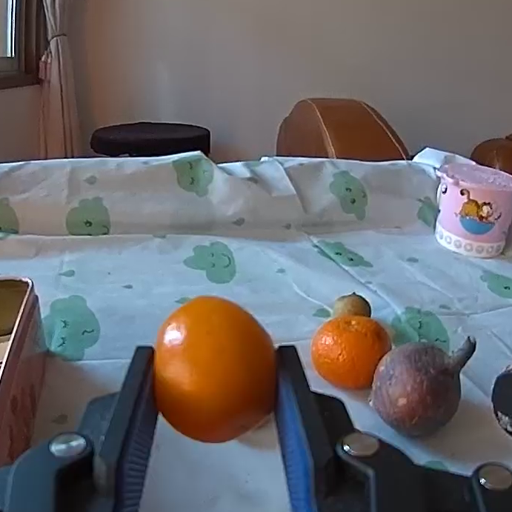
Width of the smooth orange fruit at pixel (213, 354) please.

It measures about 30 mm.

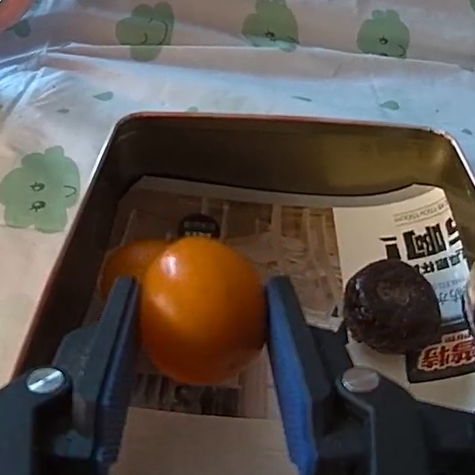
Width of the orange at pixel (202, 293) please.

It measures about 29 mm.

